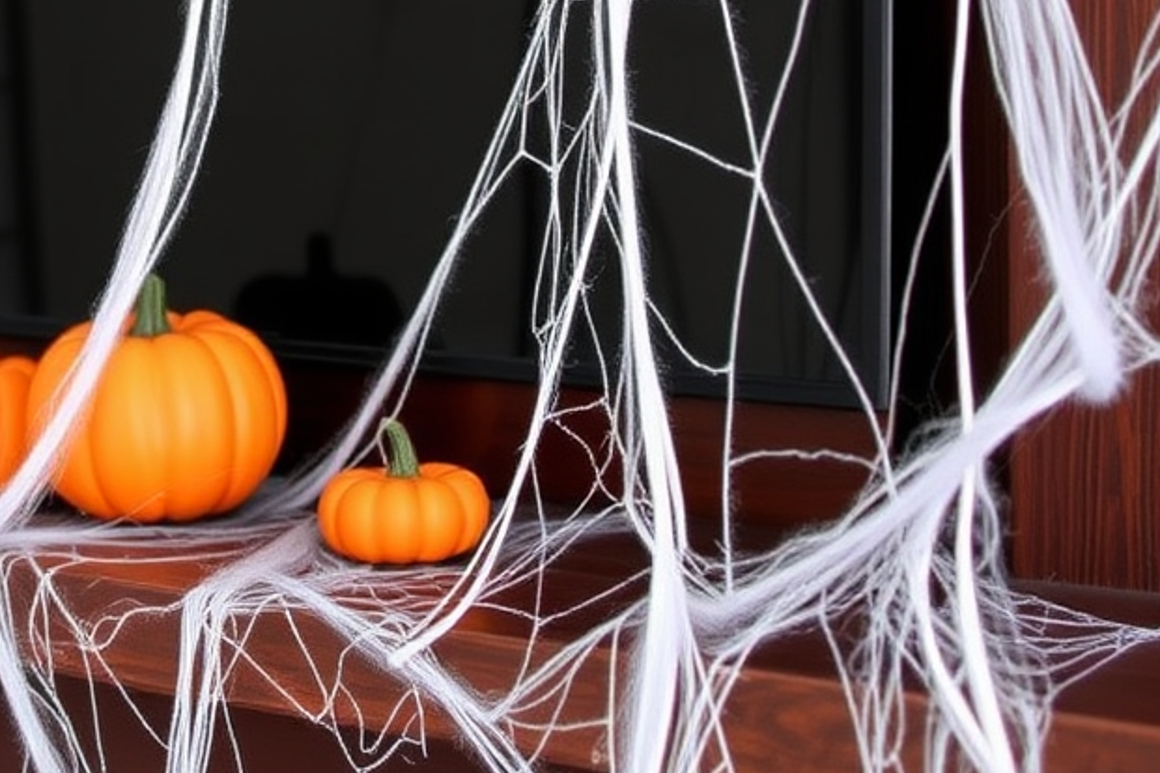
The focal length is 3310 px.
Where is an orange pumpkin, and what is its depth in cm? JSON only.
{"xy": [167, 417], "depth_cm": 187.9}
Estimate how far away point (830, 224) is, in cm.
181.1
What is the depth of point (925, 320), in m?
1.819
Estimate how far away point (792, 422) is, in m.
1.857
